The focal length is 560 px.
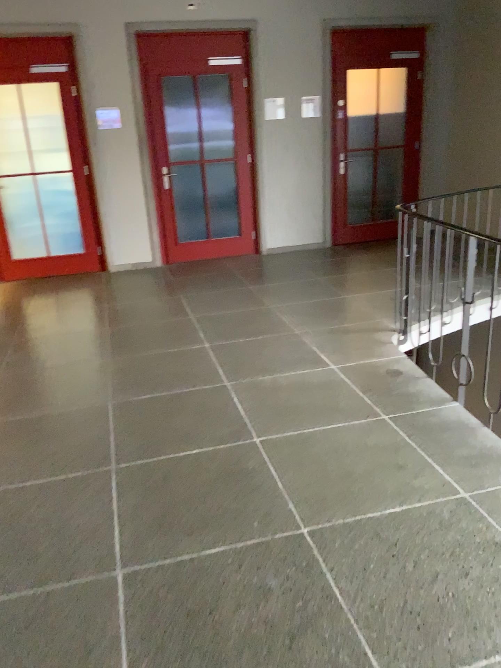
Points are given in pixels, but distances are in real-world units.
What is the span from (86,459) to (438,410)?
180cm

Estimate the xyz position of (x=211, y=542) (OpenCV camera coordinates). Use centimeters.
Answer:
(-14, 80, 206)

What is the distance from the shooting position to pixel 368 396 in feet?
10.2

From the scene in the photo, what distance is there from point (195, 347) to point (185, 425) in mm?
1088

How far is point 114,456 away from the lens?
2635 millimetres

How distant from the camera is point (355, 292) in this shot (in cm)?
496

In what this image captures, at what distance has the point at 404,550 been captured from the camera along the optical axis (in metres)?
1.97

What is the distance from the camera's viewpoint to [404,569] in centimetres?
189

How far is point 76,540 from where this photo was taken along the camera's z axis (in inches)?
82.9

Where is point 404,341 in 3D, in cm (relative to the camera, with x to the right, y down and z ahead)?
(100, 10, 358)

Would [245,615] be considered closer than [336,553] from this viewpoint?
Yes

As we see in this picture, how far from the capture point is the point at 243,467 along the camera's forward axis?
8.23ft

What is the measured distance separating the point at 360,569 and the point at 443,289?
2938mm

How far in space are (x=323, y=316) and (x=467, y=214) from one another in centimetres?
130

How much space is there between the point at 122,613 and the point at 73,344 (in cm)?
261

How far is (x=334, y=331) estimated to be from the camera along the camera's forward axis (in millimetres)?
4066

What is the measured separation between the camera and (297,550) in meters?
2.00

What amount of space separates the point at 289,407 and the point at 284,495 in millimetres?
773

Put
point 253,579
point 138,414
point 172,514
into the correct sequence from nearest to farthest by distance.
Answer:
1. point 253,579
2. point 172,514
3. point 138,414

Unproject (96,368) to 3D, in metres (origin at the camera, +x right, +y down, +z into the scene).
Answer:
(-1.01, 0.27, 3.66)

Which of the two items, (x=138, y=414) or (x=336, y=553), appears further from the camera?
(x=138, y=414)

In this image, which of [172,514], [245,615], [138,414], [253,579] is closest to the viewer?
[245,615]

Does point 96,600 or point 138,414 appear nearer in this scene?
point 96,600
